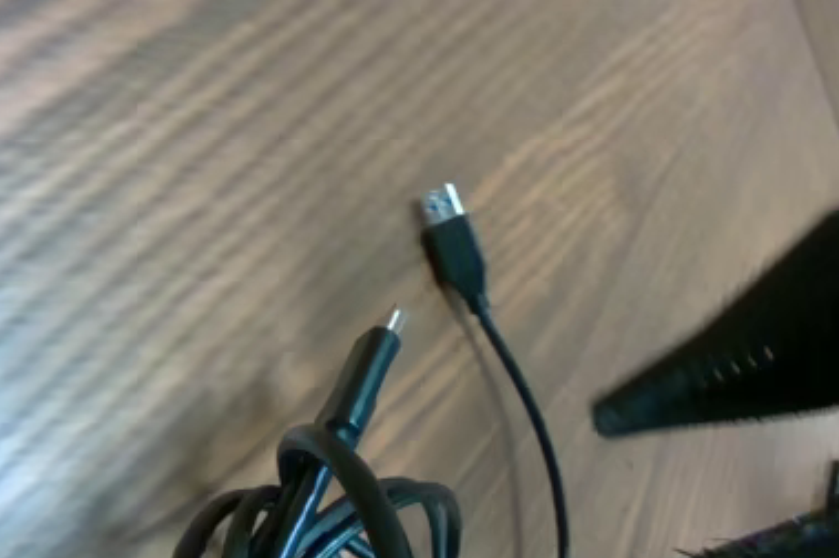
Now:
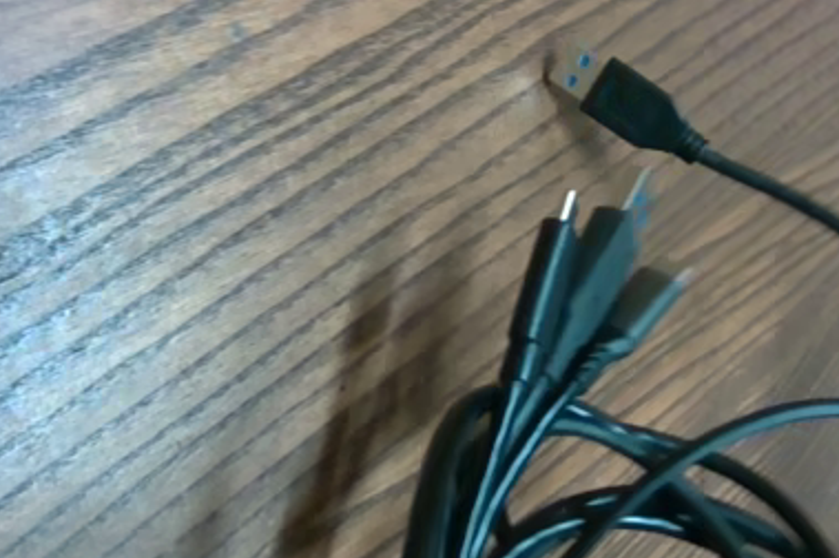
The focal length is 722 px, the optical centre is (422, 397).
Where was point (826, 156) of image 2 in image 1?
[561, 124]
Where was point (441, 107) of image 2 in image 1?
[174, 135]
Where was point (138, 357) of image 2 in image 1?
out of view
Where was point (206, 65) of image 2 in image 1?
out of view
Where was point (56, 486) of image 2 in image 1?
out of view
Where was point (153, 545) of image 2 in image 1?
out of view
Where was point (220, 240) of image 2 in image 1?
out of view
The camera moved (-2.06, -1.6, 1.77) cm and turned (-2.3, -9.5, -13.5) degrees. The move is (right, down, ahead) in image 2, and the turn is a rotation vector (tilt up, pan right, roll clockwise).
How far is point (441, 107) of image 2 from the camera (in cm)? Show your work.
Same point in image 1: (174, 135)
Lens distortion: small
With the camera's turn undone = (174, 135) rotated by (2.3, 9.5, 13.5) degrees = (367, 75)
Parallax in x = 367 − 441 = -74 px
Pixels from centre = 367 − 422 = -55 px
Depth = (focal length × move right − pixels from centre × move ahead) ÷ parallax = (722 × (-2.06) − (-55) × 1.77) ÷ (-74) = (-1487.32 − (-97.35)) ÷ (-74) = -1389.97 ÷ (-74) = 18.8 cm
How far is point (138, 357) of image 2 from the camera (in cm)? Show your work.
Same point in image 1: out of view, so can't triangulate
Depth by eye ≈ 14.0 cm
